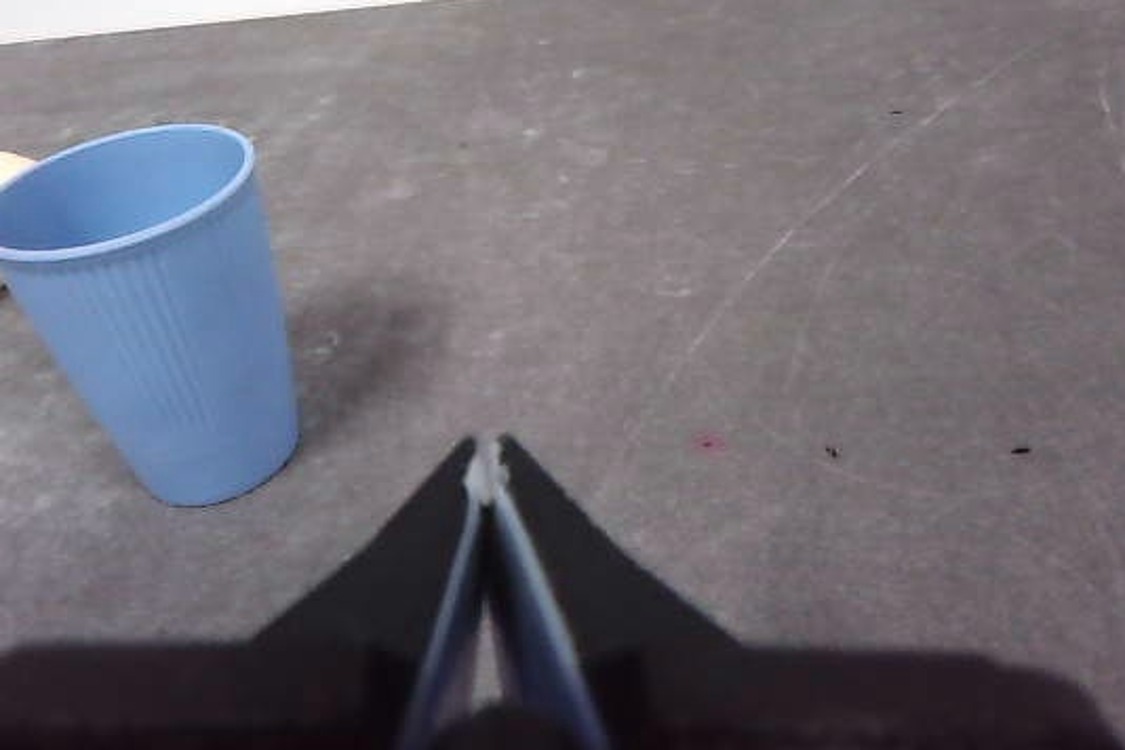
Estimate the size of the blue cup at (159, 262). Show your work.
Real span ≈ 12.1 cm
Edges: (82, 145), (288, 456)
Apparent span = √((288 − 82)² + (456 − 145)²) = 373 px
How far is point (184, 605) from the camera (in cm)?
27.7
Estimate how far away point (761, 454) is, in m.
0.292
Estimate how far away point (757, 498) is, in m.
0.277
